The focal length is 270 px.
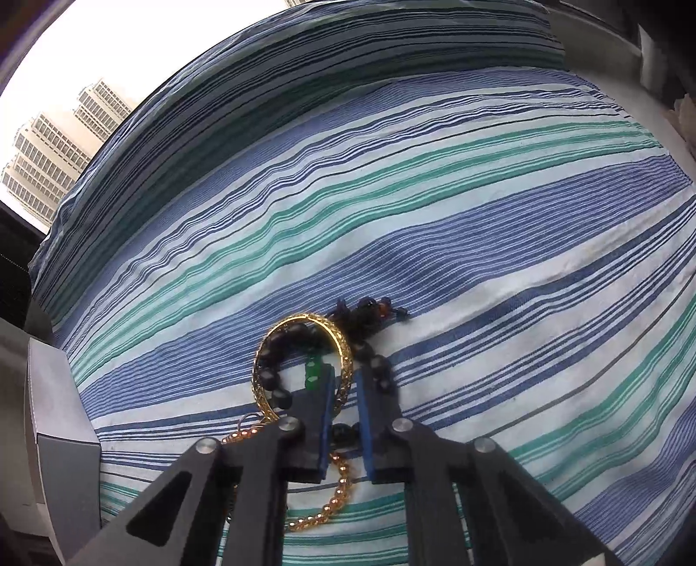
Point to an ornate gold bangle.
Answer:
(279, 335)

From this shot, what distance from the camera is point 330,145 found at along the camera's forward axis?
0.698 feet

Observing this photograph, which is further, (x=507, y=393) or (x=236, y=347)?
(x=236, y=347)

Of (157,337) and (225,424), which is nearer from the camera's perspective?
(225,424)

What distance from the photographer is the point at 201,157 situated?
26.5 centimetres

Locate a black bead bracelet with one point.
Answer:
[379,370]

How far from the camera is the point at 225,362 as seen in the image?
16.8 centimetres

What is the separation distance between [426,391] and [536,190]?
15.4 cm

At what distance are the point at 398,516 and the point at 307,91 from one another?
379 millimetres

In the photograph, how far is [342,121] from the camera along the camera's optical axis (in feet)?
0.733

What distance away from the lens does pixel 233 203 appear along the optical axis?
0.228 metres

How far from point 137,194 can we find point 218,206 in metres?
0.174

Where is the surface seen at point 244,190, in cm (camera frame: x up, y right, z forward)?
(10.6, -9.6, 23.1)

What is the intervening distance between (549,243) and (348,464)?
6.76 inches

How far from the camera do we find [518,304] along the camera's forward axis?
117 mm

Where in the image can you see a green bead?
[313, 372]

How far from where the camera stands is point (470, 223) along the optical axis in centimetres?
14.6

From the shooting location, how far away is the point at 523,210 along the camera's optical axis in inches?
5.41

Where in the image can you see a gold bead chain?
(339, 492)

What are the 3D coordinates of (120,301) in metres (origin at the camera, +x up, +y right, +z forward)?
(-0.002, -0.289, 0.256)

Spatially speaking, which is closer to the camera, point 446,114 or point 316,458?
point 316,458
